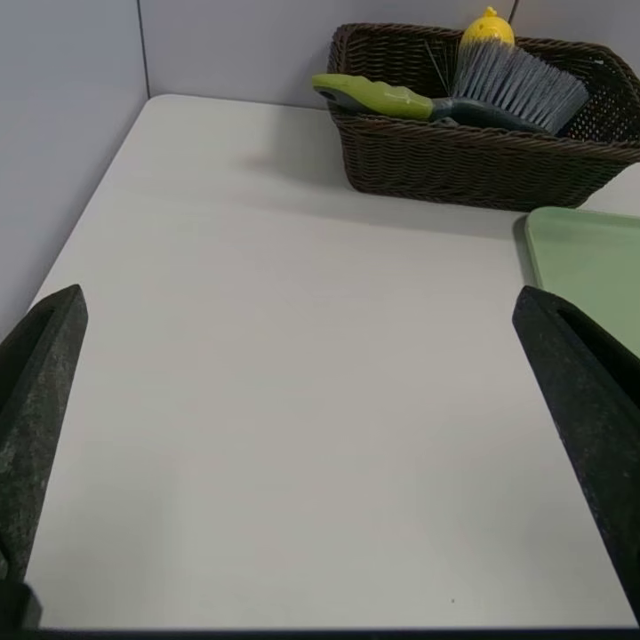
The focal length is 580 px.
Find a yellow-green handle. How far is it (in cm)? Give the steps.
Pixel: (364, 96)
Edges: (314, 88), (433, 104)
Size in the image = sqrt((433 - 314)**2 + (104 - 88)**2) = 120 px
Actual size ~ 10.6 cm
Depth = focal length * actual size / size in the image = 580 * 10.6 / 120 = 51.2 cm
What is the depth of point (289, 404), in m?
0.422
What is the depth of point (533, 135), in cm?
49.1
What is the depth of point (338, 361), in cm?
44.8
